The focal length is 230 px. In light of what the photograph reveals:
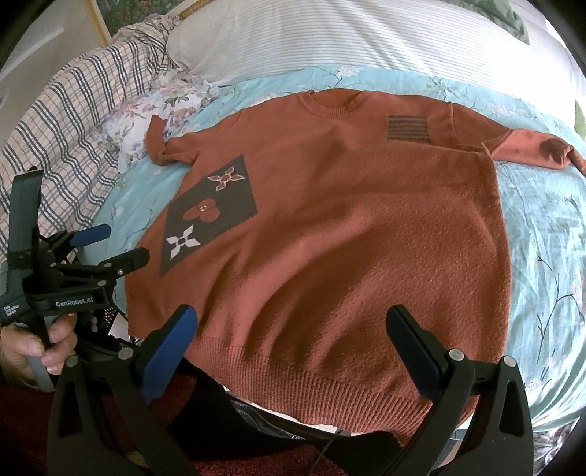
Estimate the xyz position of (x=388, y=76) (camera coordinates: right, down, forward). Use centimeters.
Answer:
(25.0, -42.7, 42.3)

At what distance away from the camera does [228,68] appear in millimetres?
566

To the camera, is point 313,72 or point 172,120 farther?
point 172,120

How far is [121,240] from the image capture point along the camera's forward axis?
13.60 inches

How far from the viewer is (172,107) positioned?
0.563m

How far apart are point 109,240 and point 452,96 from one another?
2.682 ft

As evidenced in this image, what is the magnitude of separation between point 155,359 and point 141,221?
0.394 m

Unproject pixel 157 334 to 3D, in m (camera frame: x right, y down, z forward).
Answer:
(-0.053, 0.036, 0.072)

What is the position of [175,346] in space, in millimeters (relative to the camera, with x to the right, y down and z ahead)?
(-48, 43, 77)

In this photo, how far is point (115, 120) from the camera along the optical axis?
18.56 inches

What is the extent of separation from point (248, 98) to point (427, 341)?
0.664m

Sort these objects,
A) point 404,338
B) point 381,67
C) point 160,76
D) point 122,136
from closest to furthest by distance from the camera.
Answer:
1. point 404,338
2. point 381,67
3. point 122,136
4. point 160,76

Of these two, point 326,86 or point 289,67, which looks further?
point 289,67

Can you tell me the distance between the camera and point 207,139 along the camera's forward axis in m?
0.410

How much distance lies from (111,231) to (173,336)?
0.461 m

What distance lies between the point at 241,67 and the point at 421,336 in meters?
0.803

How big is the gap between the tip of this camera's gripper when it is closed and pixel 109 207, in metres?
0.586

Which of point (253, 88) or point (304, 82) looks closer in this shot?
point (304, 82)

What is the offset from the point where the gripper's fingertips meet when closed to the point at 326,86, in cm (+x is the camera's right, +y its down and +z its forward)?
(8.4, -42.2, 32.8)

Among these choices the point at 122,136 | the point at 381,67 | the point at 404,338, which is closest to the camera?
the point at 404,338

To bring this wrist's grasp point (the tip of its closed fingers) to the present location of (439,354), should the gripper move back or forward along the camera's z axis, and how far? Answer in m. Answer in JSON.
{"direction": "back", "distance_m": 0.068}

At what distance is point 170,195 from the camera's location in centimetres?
38.2

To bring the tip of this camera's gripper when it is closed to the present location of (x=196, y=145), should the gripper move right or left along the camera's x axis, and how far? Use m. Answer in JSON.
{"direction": "left", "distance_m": 0.200}

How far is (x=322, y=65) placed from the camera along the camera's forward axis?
48.7cm

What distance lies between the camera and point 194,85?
0.617m

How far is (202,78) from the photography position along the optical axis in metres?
0.623

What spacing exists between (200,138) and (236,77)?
36.9 centimetres
